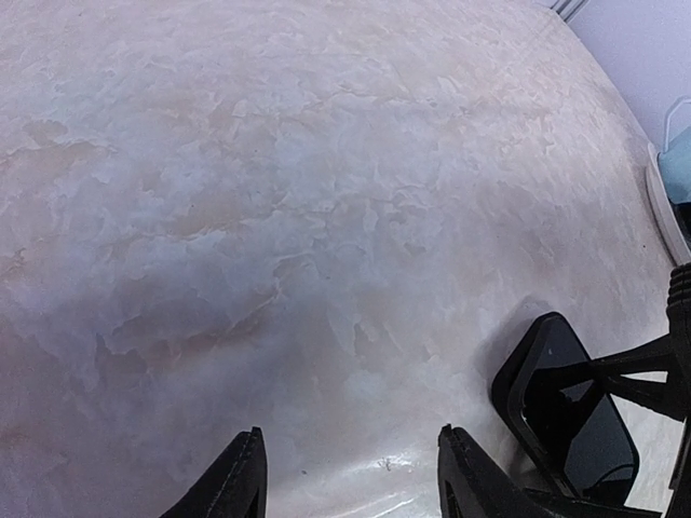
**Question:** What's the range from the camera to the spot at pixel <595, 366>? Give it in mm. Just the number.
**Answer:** 186

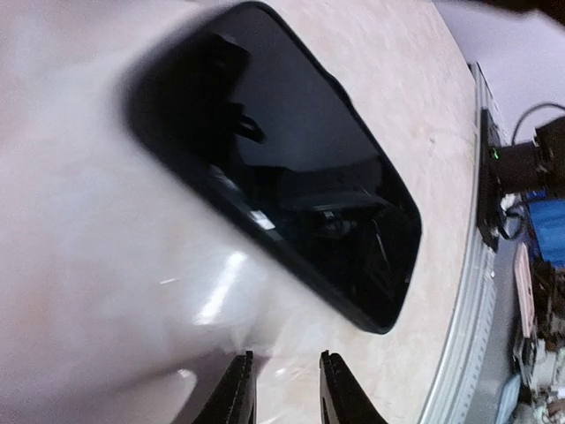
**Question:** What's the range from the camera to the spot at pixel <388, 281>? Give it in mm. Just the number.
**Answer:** 146

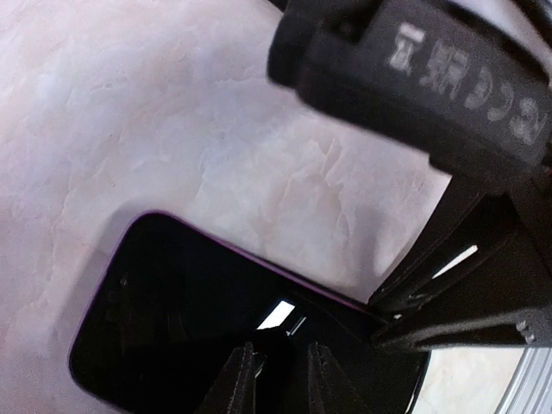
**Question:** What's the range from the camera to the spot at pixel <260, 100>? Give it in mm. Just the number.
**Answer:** 144

